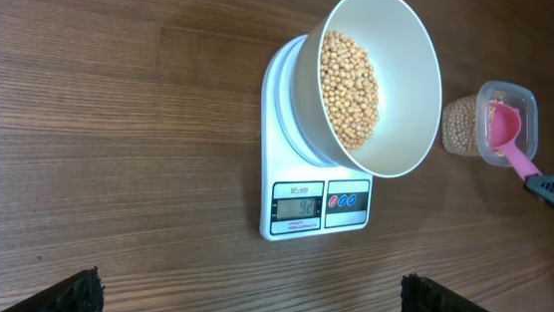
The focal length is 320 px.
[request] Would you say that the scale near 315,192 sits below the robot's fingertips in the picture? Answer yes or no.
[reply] No.
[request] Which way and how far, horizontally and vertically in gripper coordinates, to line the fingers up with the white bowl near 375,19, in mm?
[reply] In the gripper frame, pointing the fingers straight at the white bowl near 375,19 calls for a shift of 113 mm to the right and 71 mm up.
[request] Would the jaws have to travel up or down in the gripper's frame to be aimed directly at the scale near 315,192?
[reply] To aim directly at the scale near 315,192, the end effector must shift, in its own frame, down.
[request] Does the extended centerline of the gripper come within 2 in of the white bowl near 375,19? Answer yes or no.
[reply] no
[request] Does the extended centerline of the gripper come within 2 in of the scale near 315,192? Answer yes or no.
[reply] no
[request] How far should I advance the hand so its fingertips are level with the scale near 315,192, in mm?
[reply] The fingertips would draw level with the scale near 315,192 after a forward move of 236 mm.
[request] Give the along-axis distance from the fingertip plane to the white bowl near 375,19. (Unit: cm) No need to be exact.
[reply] The gripper's remaining advance to be level with the white bowl near 375,19 is 28 cm.
